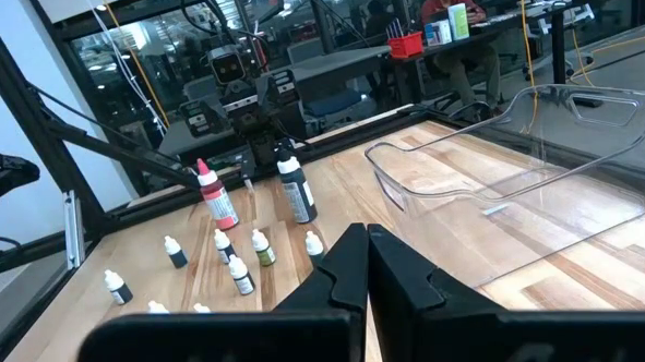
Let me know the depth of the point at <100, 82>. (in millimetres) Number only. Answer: 2439
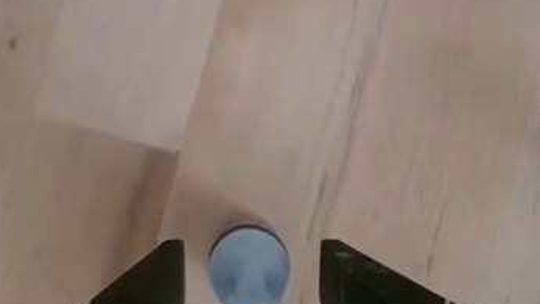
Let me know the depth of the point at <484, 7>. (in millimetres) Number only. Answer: 145
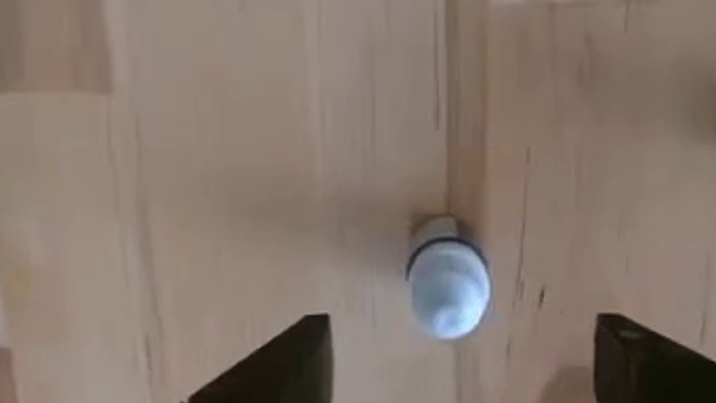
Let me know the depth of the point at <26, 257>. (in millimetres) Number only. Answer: 189
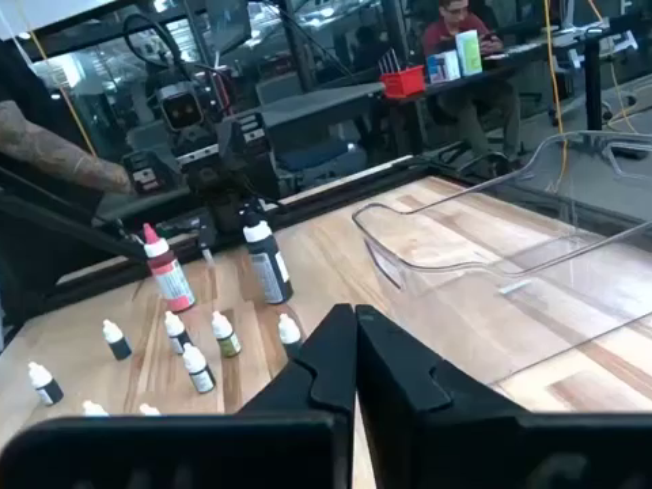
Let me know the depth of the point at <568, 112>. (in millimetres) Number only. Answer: 3218
